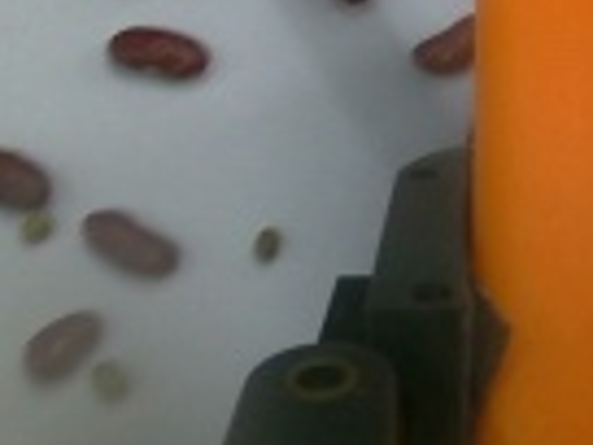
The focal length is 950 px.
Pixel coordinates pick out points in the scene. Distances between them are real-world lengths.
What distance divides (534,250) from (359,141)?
8.5cm

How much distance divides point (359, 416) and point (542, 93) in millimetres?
34

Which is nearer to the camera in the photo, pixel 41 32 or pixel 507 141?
pixel 507 141

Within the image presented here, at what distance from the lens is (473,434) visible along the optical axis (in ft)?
0.26

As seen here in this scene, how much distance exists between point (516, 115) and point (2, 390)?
9.1cm

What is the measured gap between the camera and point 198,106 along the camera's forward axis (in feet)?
0.54

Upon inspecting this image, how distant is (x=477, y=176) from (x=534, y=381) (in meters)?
0.02

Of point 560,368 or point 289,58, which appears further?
point 289,58

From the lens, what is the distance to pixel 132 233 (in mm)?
154

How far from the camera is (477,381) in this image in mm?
78

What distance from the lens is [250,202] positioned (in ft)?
0.52

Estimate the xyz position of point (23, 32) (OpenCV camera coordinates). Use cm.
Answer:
(-4.5, -3.2, 17.1)

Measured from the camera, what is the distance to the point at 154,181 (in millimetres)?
159

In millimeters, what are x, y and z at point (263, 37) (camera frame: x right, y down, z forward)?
(-5, -33, 172)

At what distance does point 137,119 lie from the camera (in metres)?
0.16

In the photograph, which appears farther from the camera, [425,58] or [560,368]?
[425,58]

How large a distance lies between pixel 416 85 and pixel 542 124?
0.09 m

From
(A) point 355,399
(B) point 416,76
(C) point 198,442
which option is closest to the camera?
(A) point 355,399

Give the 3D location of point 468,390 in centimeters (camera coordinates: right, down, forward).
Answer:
(1.4, 1.4, 7.7)

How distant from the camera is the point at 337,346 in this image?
7.6 centimetres

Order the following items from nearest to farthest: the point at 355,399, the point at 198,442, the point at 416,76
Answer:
the point at 355,399
the point at 198,442
the point at 416,76

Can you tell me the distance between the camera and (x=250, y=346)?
0.15m
